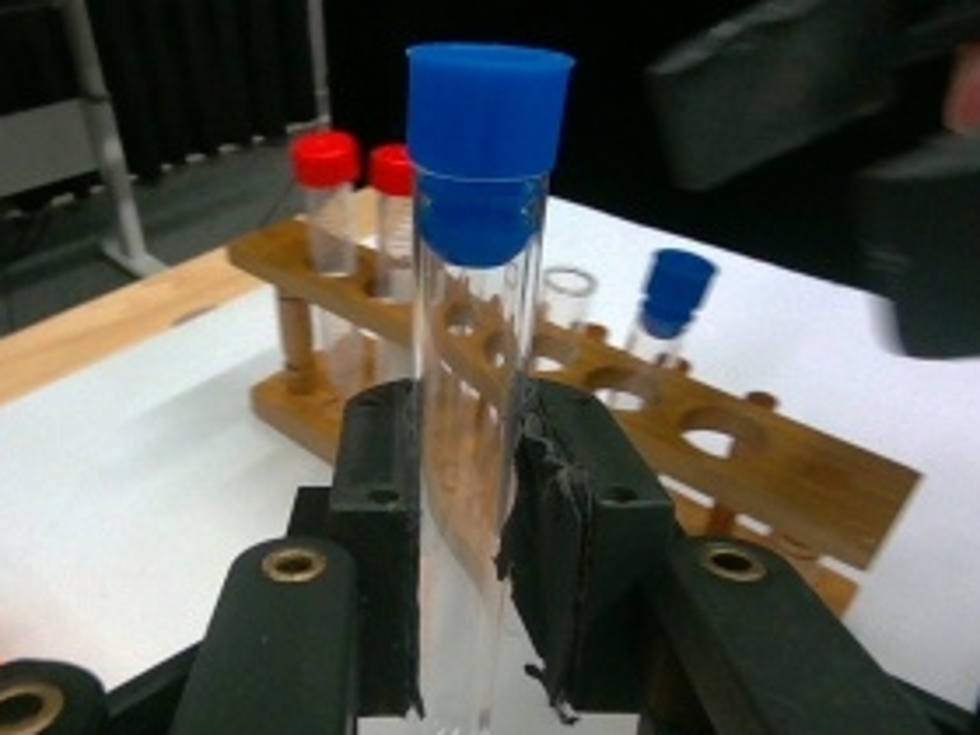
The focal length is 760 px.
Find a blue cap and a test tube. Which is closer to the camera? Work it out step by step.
Blue cap: at (680, 274), depth ~ 19.1 cm
Test tube: at (484, 85), depth ~ 5.9 cm
Depths: 5.9 < 19.1
Answer: test tube
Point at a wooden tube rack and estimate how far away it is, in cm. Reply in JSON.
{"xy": [796, 491], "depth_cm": 18.4}
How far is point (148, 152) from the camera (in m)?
2.202
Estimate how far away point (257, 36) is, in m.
2.291
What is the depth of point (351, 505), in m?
0.078
